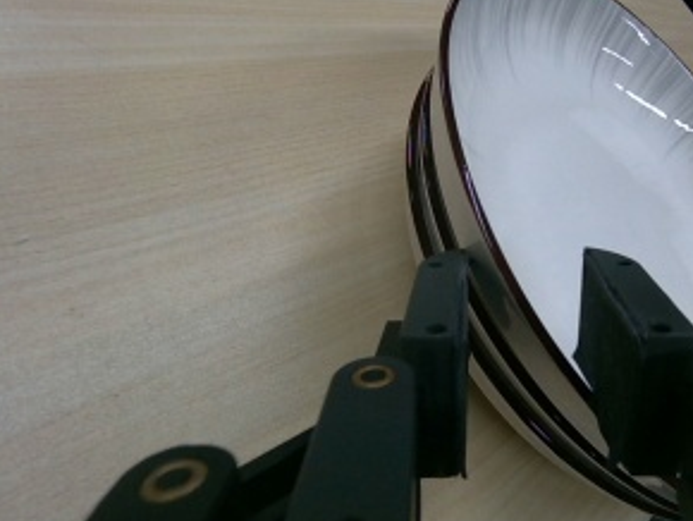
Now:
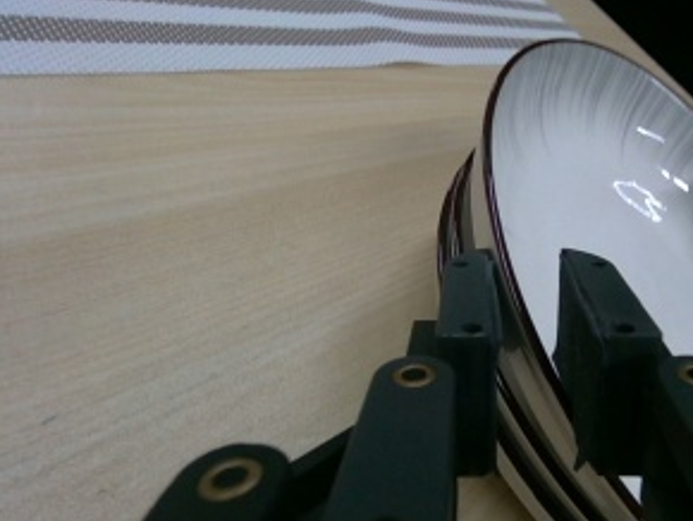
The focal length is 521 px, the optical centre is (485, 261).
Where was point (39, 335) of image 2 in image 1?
[13, 166]
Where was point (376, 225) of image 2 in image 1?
[357, 111]
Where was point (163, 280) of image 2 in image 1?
[138, 133]
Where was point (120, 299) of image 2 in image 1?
[94, 145]
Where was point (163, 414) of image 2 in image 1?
[132, 253]
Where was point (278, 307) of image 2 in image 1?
[251, 173]
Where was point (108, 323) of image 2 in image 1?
[82, 165]
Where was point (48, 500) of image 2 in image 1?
[21, 310]
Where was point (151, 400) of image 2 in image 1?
[121, 239]
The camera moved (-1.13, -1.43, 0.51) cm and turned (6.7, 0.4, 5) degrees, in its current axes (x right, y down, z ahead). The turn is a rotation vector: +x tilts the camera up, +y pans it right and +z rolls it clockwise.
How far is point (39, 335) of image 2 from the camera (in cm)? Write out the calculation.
In image 1: (13, 166)
Lens distortion: small
Corrected for the turn = (13, 166) rotated by (-6.7, -0.4, -5) degrees = (7, 269)
Parallax in y = 269 - 335 = -66 px
Pixels from centre = 269 - 261 = 8 px
Depth = (focal length * move down - pixels from centre * move ahead) / parallax = (521 * (-1.43) - 8 * 0.51) / (-66) = (-745.03 - 4.08) / (-66) = -749.11 / (-66) = 11.4 cm
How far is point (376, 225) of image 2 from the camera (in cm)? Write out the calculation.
In image 1: (357, 111)
Lens distortion: small
Corrected for the turn = (357, 111) rotated by (-6.7, -0.4, -5) degrees = (347, 186)
Parallax in y = 186 - 225 = -39 px
Pixels from centre = 186 - 261 = -75 px
Depth = (focal length * move down - pixels from centre * move ahead) / parallax = (521 * (-1.43) - (-75) * 0.51) / (-39) = (-745.03 - (-38.25)) / (-39) = -706.78 / (-39) = 18.1 cm
